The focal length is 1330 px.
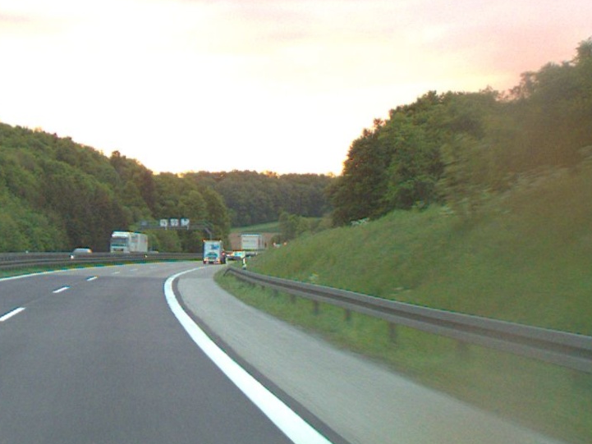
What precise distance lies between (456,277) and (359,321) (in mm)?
7949

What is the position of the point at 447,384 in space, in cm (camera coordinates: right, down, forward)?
(169, 174, 1527)

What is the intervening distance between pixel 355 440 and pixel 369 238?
39720 mm

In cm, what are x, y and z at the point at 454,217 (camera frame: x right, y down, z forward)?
(426, -9, 3694)

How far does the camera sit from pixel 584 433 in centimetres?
1126

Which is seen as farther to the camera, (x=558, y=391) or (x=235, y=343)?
(x=235, y=343)

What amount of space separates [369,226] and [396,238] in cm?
1033

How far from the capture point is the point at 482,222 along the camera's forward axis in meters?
35.7

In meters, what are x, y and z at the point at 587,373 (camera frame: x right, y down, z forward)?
(2.61, 1.31, 12.44)

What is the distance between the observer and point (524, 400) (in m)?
13.0

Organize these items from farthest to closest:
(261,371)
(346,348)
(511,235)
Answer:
(511,235) → (346,348) → (261,371)

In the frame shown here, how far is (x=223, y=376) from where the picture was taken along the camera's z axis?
52.8 feet

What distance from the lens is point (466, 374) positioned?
1527 centimetres

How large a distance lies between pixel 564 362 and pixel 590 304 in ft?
27.8

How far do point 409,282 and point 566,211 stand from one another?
214 inches

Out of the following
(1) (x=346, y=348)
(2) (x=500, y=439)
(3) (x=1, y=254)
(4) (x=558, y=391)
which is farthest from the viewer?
(3) (x=1, y=254)

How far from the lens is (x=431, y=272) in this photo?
33.8 meters

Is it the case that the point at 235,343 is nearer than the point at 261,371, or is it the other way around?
the point at 261,371

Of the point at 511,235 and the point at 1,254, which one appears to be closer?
the point at 511,235

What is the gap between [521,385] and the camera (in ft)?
43.8

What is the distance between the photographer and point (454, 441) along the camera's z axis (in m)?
11.0

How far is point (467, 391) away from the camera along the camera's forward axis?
47.4 ft

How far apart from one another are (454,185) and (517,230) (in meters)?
4.87
